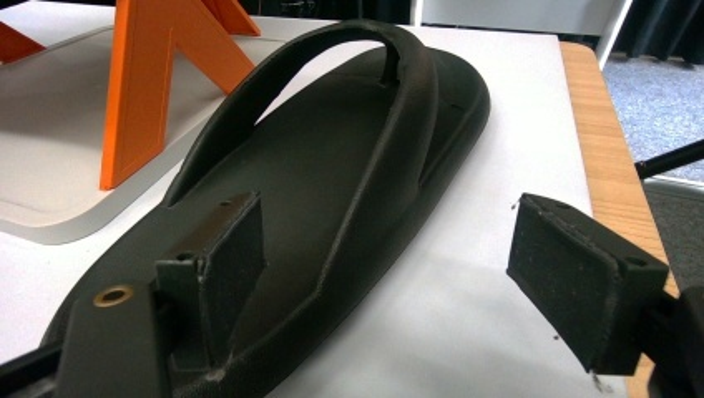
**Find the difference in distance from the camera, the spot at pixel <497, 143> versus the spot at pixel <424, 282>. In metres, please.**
Around 0.072m, I think.

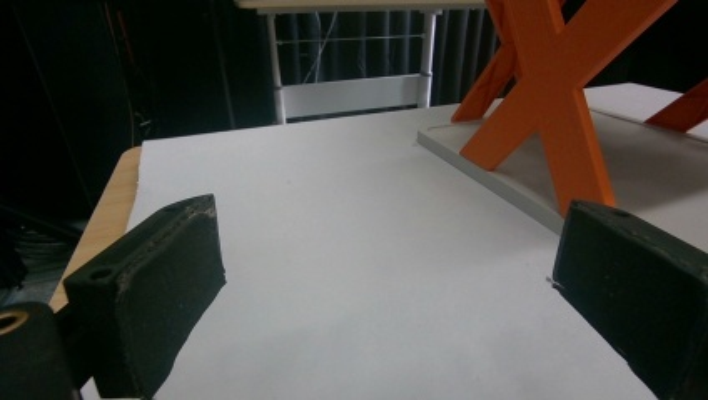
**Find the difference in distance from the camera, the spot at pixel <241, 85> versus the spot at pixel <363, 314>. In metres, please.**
Around 1.897m, I think.

